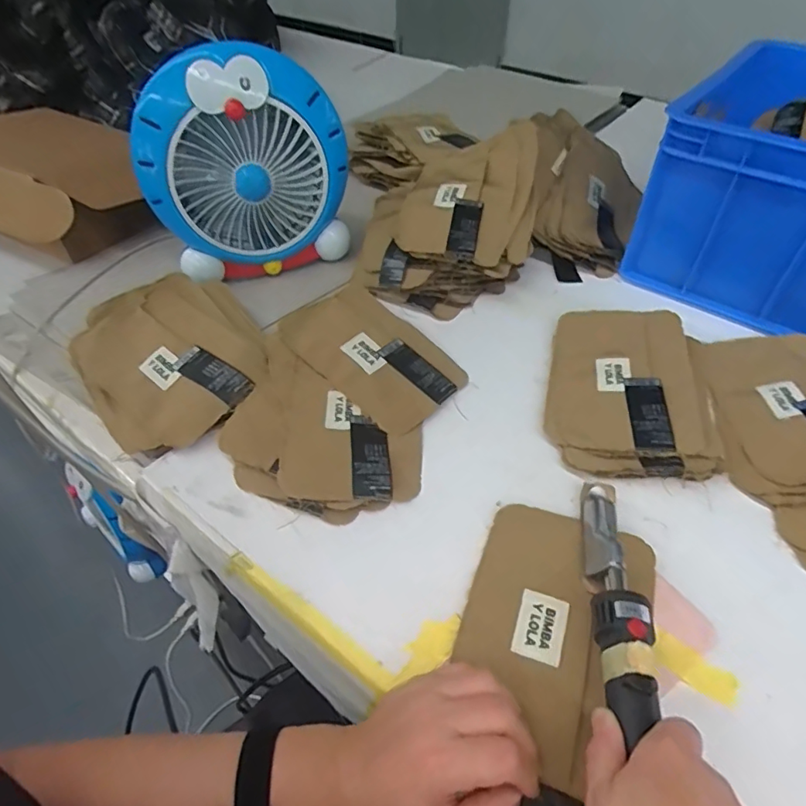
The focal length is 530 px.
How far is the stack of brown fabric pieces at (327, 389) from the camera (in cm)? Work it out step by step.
Opposite edges: (359, 284), (256, 495)
True span ≈ 26.0 cm
Span in pixels = √((359 - 256)² + (495 - 284)²) = 235 px
Depth = focal length × true span / span in pixels = 530 × 26.0 / 235 = 58.6 cm
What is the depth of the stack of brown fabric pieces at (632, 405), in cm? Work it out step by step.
Opposite edges: (544, 401), (711, 401)
True span ≈ 17.1 cm
Span in pixels = 711 - 544 = 167 px
Depth = focal length × true span / span in pixels = 530 × 17.1 / 167 = 54.3 cm
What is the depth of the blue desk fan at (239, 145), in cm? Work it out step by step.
Opposite edges: (236, 40), (236, 279)
True span ≈ 29.7 cm
Span in pixels = 279 - 40 = 239 px
Depth = focal length × true span / span in pixels = 530 × 29.7 / 239 = 65.9 cm
